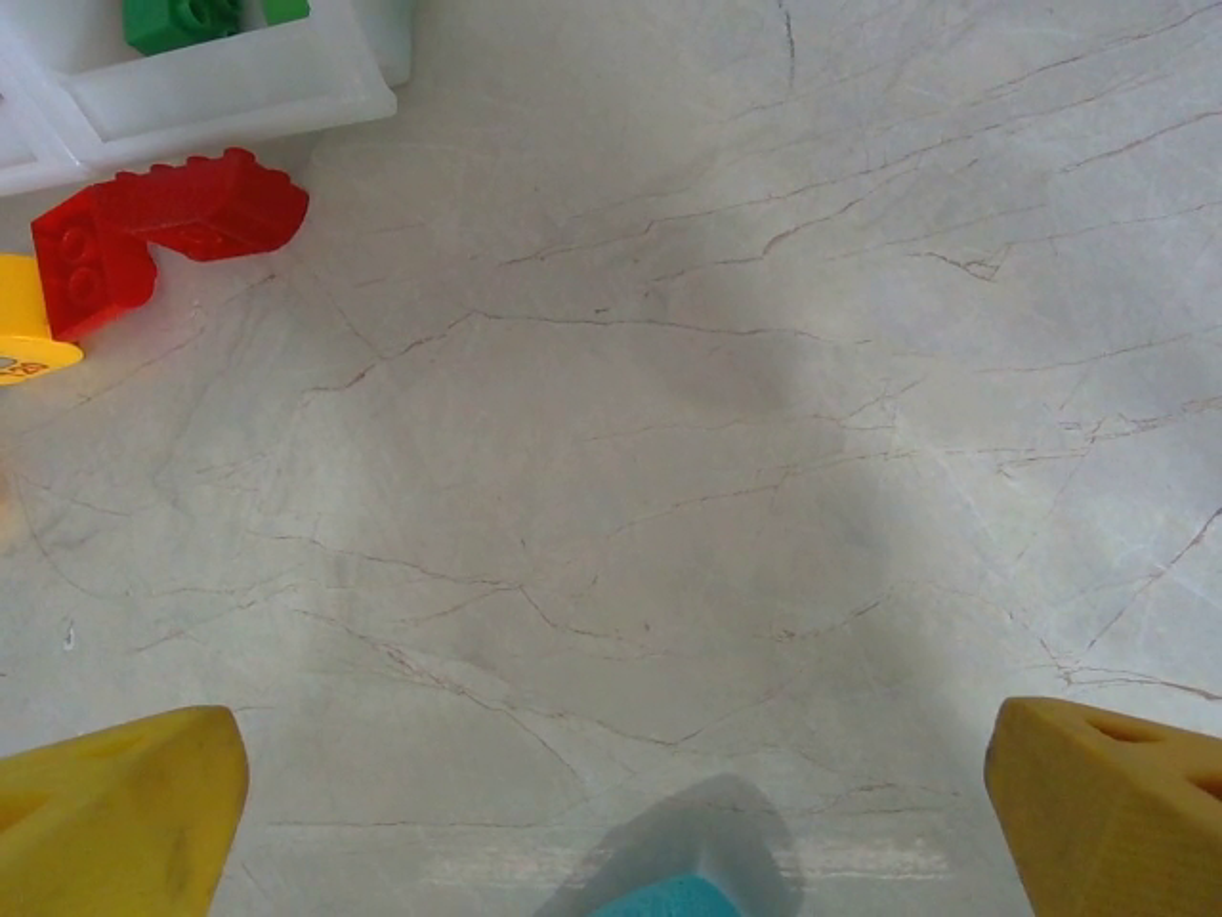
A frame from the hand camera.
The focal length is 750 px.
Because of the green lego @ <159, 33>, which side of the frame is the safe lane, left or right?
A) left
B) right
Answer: B
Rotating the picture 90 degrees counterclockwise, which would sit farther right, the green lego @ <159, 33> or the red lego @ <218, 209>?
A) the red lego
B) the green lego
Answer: A
